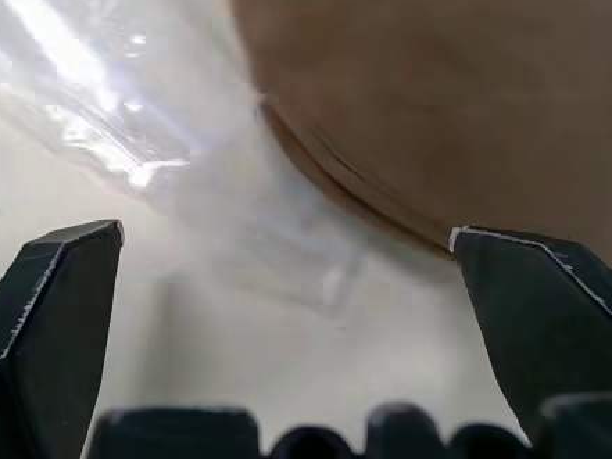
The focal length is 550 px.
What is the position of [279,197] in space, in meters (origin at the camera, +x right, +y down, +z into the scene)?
(-0.007, -0.008, 0.135)

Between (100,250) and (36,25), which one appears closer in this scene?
(100,250)

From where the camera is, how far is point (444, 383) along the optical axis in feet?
0.433

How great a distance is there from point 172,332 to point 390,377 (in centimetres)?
5.1

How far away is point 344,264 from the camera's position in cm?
13.5

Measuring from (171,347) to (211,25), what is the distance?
83 millimetres

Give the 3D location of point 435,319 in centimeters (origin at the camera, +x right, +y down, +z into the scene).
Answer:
(3.1, 2.2, 13.6)

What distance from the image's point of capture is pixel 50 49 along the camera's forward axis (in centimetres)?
13.3

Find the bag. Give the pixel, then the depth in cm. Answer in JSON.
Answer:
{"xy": [64, 50], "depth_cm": 13.4}

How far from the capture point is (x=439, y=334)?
0.135 metres

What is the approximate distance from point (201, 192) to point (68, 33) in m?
0.055

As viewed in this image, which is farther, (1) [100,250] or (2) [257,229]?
(2) [257,229]

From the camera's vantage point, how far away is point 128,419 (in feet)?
0.170

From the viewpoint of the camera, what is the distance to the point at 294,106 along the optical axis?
13.8 cm

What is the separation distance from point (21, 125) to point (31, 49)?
2.2 cm

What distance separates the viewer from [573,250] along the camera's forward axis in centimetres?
7.8

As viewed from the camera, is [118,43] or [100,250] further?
[118,43]

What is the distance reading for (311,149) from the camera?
138 millimetres
